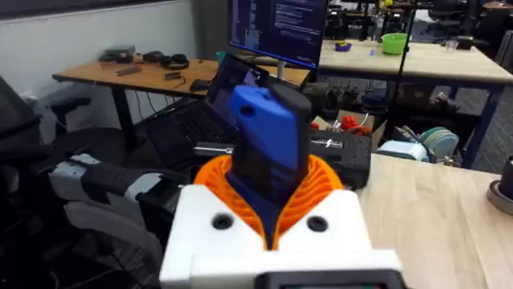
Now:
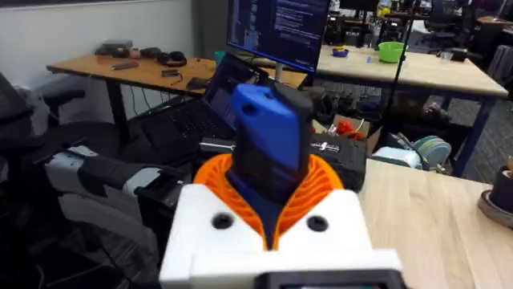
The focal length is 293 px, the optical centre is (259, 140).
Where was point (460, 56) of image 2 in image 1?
[466, 44]
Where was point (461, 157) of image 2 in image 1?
[470, 147]
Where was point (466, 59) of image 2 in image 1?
[473, 47]
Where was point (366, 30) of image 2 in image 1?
[369, 23]
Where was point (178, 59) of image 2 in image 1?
[180, 61]
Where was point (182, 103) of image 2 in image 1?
[186, 106]
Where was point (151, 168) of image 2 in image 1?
[152, 173]
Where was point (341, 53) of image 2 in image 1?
[343, 47]
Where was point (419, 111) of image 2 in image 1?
[426, 103]
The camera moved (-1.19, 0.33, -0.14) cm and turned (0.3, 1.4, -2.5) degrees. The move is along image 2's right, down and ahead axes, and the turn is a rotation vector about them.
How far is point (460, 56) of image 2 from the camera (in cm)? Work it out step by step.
In image 1: (466, 44)
Lens distortion: small
Without the rotation = (466, 44) rotated by (-0.3, -1.4, 2.5) degrees = (459, 56)
Shift in x = 459 - 460 = -1 px, too small to triangulate
Depth ~ 246.2 cm
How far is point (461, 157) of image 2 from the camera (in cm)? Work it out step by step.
In image 1: (470, 147)
Lens distortion: small
Without the rotation = (470, 147) rotated by (-0.3, -1.4, 2.5) degrees = (459, 157)
Shift in x = 459 - 461 = -2 px, too small to triangulate
Depth ~ 208.0 cm
